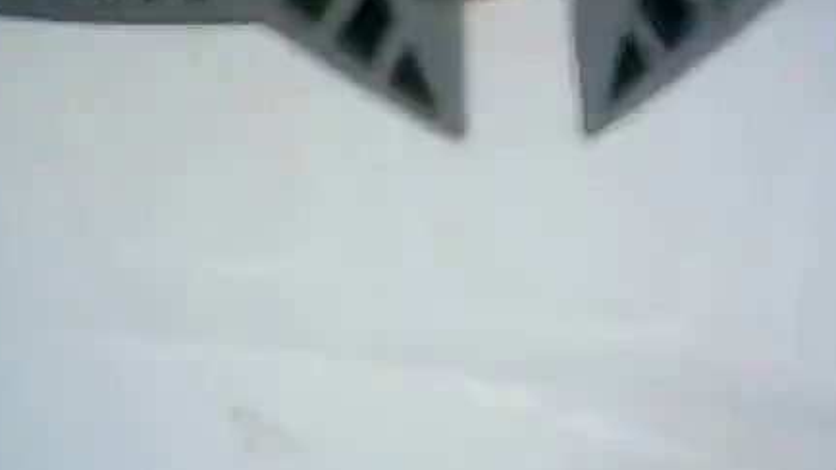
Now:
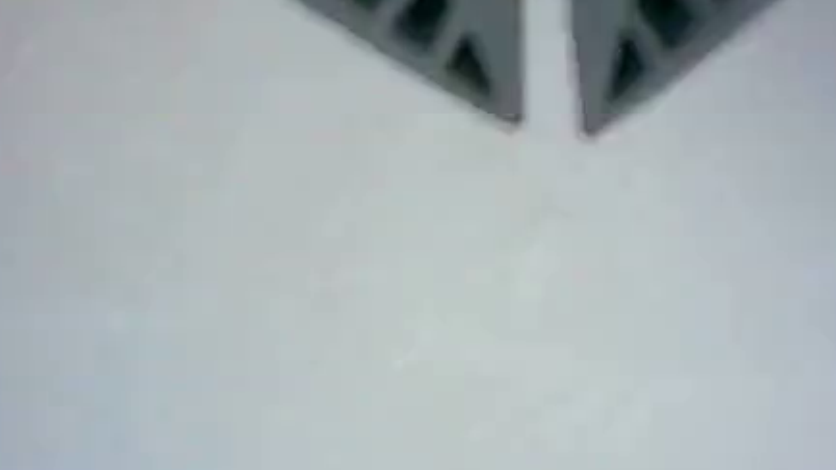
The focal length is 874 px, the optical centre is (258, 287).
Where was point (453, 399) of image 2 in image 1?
out of view
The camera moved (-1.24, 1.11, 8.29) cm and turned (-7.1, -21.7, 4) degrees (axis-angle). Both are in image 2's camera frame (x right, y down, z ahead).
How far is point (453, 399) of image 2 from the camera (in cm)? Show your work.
In image 1: out of view, so can't triangulate
Depth ≈ 17.7 cm
